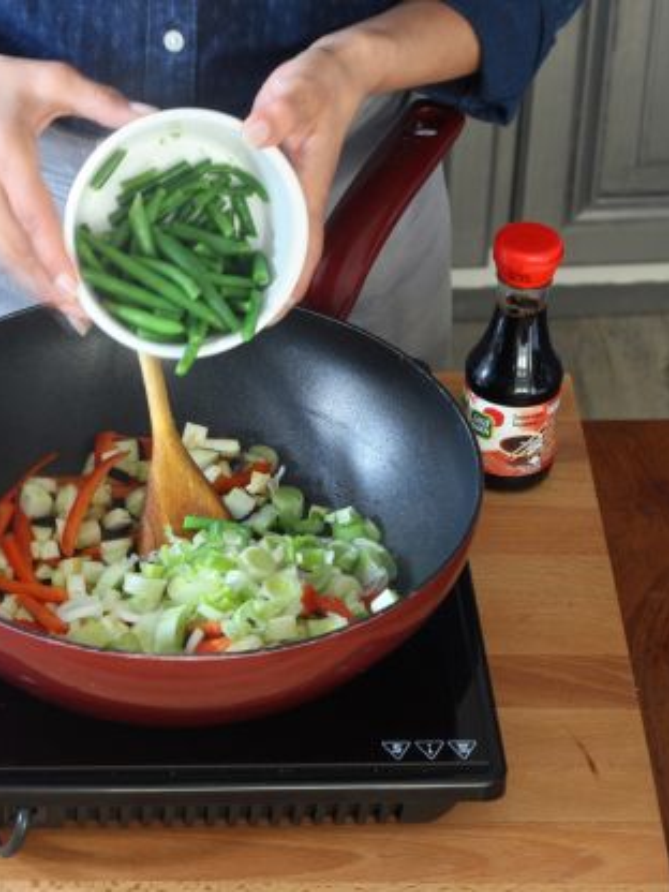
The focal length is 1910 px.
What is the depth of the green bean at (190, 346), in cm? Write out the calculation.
Endpoints: (201, 321), (182, 376)
True size ≈ 3.9 cm
Size in pixels = √((201 - 182)² + (376 - 321)²) = 58 px
Distance = focal length · true size / size in pixels = 1910 · 3.9 / 58 = 128.4 cm
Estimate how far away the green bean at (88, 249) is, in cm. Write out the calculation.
Endpoints: (82, 224), (91, 270)
True size ≈ 3.1 cm
Size in pixels = √((91 - 82)² + (270 - 224)²) = 47 px
Distance = focal length · true size / size in pixels = 1910 · 3.1 / 47 = 126.0 cm
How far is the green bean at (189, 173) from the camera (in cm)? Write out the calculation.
Endpoints: (174, 167), (211, 161)
True size ≈ 2.5 cm
Size in pixels = √((211 - 174)² + (167 - 161)²) = 37 px
Distance = focal length · true size / size in pixels = 1910 · 2.5 / 37 = 129.1 cm
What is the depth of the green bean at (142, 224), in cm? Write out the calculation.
Endpoints: (134, 196), (151, 256)
True size ≈ 4.2 cm
Size in pixels = √((151 - 134)² + (256 - 196)²) = 62 px
Distance = focal length · true size / size in pixels = 1910 · 4.2 / 62 = 129.4 cm
